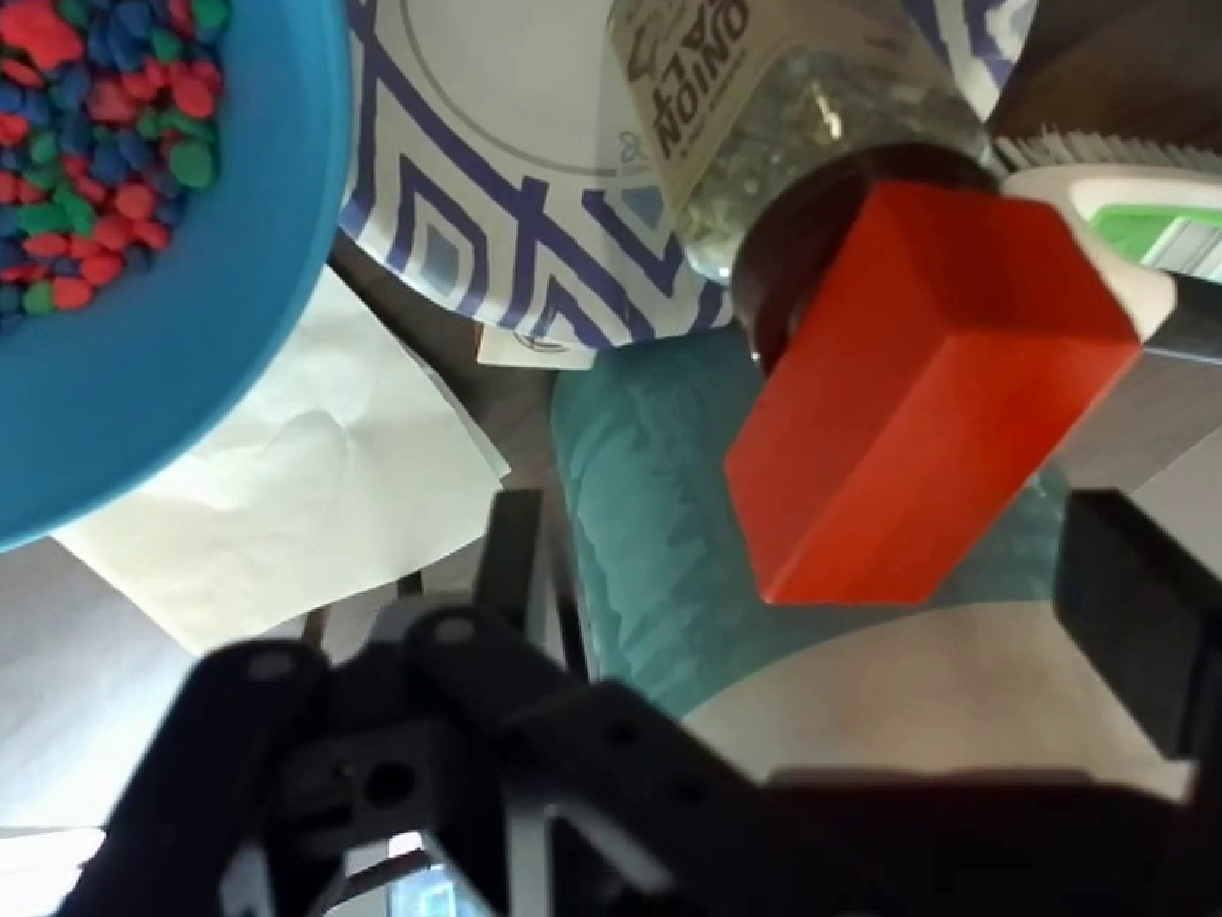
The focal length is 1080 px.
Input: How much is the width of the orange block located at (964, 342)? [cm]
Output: About 3.8 centimetres.
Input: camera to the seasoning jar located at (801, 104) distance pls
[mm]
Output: About 165 millimetres.
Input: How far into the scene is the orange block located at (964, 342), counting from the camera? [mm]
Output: About 126 millimetres.
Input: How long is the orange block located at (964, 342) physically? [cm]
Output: About 6.7 centimetres.
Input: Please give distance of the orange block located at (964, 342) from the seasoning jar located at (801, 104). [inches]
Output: About 2.2 inches.
